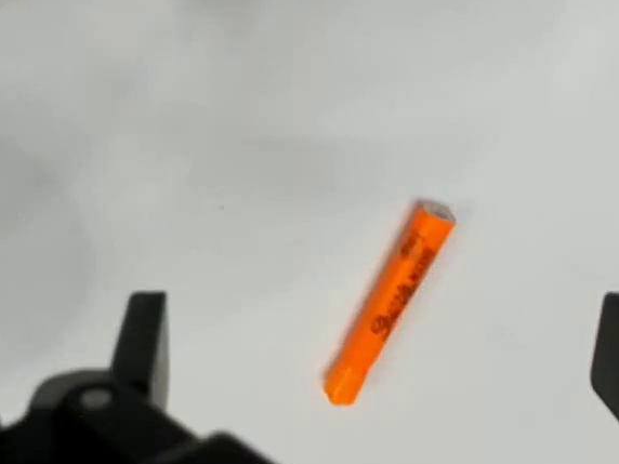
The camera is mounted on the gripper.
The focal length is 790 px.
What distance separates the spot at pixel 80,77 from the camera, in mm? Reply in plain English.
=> The spot at pixel 80,77 is at a depth of 345 mm.
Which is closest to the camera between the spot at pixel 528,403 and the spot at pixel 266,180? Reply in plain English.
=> Between the spot at pixel 528,403 and the spot at pixel 266,180, the one closer to the camera is the spot at pixel 266,180.
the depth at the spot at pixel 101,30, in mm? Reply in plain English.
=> The spot at pixel 101,30 sits 337 mm from the camera.
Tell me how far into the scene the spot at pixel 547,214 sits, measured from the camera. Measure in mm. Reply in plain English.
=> The spot at pixel 547,214 has a depth from the camera of 394 mm.
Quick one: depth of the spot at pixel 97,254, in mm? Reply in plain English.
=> The camera is separated from the spot at pixel 97,254 by 386 mm.
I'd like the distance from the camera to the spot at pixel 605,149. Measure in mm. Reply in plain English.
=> The spot at pixel 605,149 is at a depth of 381 mm.
